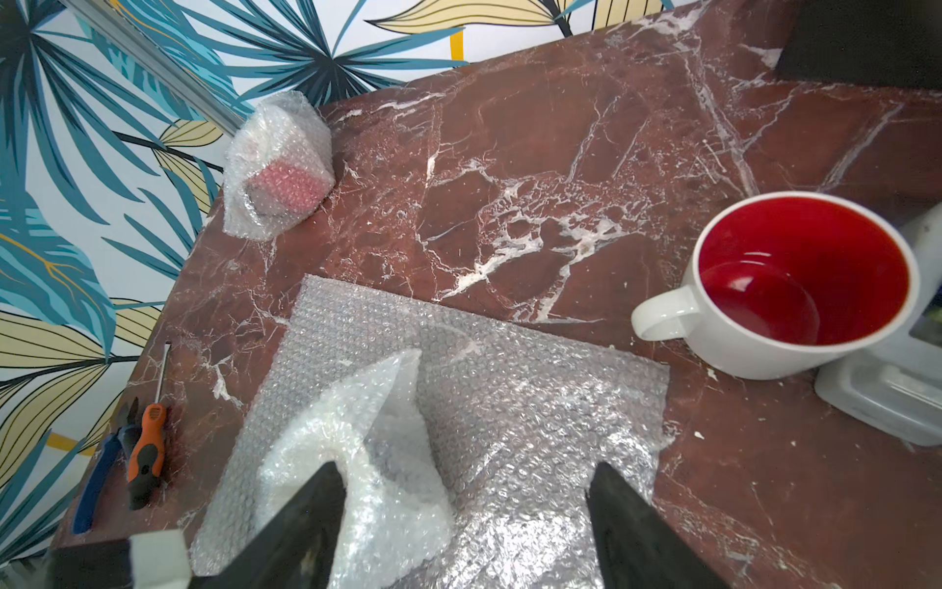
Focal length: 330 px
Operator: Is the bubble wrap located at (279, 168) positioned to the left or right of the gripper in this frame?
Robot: Left
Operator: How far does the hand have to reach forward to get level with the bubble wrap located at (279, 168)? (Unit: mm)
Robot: 363 mm
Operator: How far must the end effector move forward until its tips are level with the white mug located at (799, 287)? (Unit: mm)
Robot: 141 mm
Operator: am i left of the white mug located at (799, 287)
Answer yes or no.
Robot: Yes
